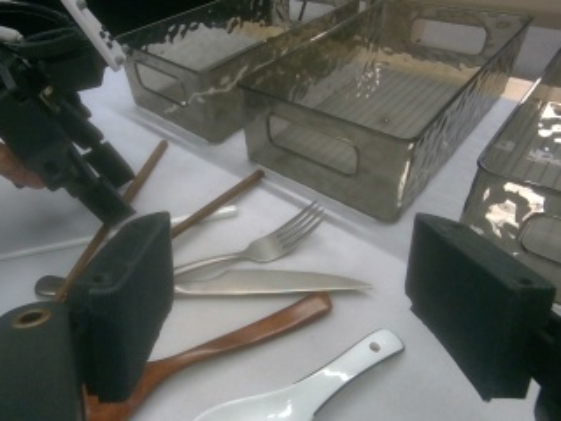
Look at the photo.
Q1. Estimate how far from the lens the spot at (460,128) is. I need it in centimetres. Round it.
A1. 33

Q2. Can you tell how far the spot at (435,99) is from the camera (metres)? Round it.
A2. 0.42

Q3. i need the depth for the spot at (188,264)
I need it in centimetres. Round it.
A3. 27

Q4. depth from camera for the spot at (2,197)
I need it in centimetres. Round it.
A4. 34

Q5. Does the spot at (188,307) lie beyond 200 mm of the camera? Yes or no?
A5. Yes

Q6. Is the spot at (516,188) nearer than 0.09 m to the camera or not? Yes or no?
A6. No

